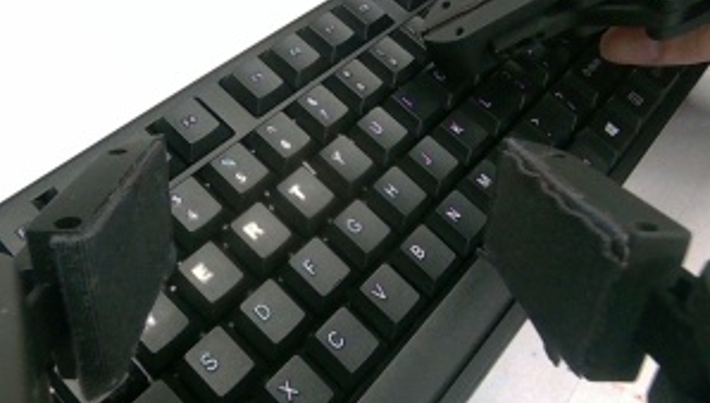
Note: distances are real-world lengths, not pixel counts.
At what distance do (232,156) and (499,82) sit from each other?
0.11 meters

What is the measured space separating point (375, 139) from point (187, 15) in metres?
0.10

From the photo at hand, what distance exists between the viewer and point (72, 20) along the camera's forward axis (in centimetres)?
18.9

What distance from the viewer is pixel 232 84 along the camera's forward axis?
0.554 ft

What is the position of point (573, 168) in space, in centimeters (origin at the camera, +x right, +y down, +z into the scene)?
(3.9, -0.6, 10.0)

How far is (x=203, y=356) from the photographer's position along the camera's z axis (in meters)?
0.12

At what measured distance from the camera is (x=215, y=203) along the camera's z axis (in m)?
0.14

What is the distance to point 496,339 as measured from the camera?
6.12 inches

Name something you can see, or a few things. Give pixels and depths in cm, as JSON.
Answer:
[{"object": "letter keys", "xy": [313, 268], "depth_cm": 14.3}]

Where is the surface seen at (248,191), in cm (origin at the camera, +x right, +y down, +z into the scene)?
(-3.1, -0.3, 14.9)

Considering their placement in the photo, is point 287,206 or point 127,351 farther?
point 287,206

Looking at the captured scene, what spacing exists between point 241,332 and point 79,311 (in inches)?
2.51

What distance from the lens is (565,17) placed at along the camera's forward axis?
0.17 metres

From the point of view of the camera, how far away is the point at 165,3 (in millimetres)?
206

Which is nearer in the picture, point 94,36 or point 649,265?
point 649,265

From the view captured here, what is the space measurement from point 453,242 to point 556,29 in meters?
0.08

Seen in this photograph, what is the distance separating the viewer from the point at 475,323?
0.500 feet

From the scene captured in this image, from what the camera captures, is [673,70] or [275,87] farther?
[673,70]
